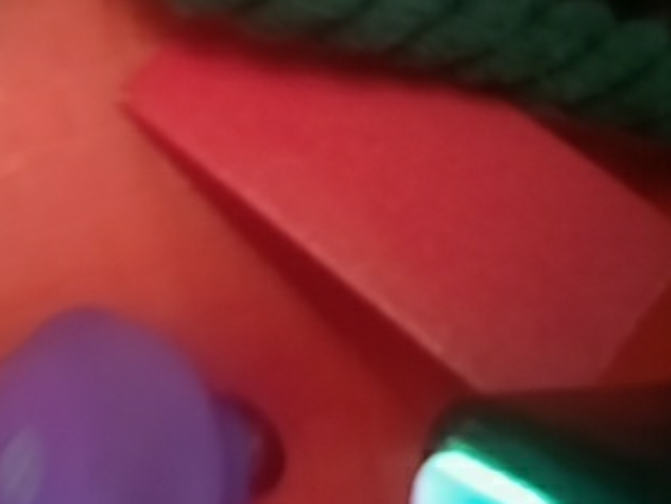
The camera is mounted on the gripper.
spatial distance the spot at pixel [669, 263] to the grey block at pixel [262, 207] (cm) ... grey block not found
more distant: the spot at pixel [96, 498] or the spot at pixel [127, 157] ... spot at pixel [127, 157]
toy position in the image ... [96, 492]
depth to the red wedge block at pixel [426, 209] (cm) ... 8.1
